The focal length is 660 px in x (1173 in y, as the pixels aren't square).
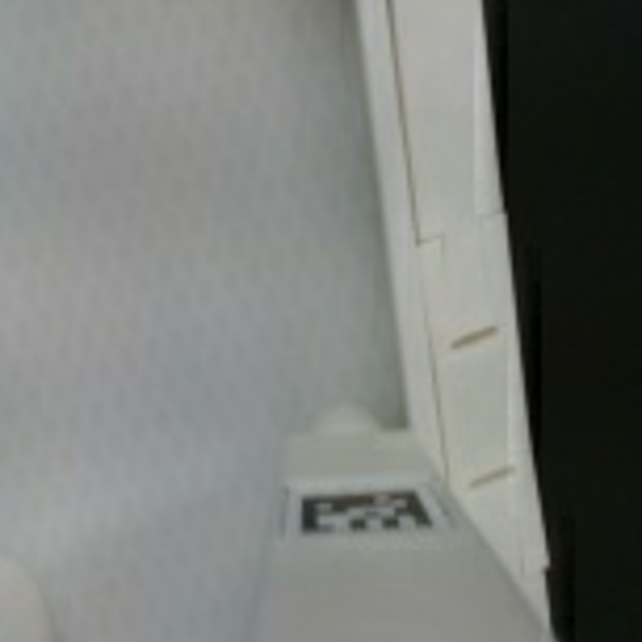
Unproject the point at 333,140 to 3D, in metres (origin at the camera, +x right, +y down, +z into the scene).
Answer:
(0.003, -0.028, 0.181)

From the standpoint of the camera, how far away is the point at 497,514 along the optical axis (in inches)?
6.29

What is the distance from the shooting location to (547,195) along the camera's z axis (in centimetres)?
18.1

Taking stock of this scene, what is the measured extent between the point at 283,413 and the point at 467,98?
2.71 inches

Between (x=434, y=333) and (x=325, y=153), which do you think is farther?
(x=325, y=153)

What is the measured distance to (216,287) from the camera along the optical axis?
0.18 meters

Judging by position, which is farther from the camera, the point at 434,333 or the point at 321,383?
the point at 321,383

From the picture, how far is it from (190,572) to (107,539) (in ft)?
0.08

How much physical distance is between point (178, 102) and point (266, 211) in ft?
0.09

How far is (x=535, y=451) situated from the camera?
0.18m

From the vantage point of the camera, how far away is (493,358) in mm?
158

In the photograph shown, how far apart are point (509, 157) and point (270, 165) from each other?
0.07m

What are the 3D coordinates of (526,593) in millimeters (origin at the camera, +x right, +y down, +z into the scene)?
(51, 38, 160)

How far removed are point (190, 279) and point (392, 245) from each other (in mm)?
58

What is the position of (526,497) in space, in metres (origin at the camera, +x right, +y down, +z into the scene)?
(0.050, 0.024, 0.159)

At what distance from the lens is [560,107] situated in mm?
180

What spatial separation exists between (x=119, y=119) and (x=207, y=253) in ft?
0.10

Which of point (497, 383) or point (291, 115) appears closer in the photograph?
point (497, 383)

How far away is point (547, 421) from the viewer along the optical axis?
7.20 inches

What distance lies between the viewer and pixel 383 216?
0.520 feet

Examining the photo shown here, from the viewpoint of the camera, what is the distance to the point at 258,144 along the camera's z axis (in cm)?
18.2
